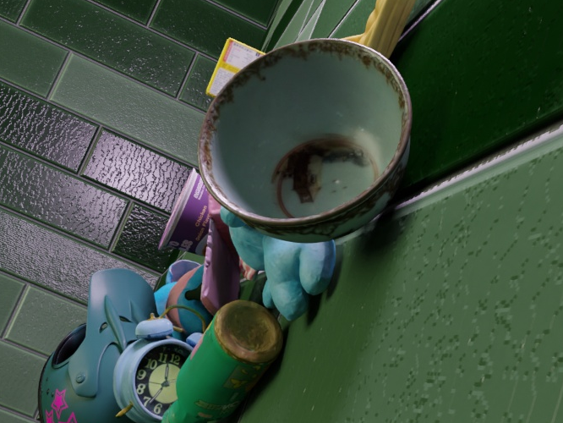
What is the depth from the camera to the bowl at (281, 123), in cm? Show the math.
Edge pixels: (198, 141), (410, 141)
Physical size across the line of sight ≈ 16.0 cm
Apparent size = 410 - 198 = 212 px
Focal length ≈ 780 px
Distance from the camera = focal length * physical size / apparent size = 780 * 16.0 / 212 = 58.9 cm
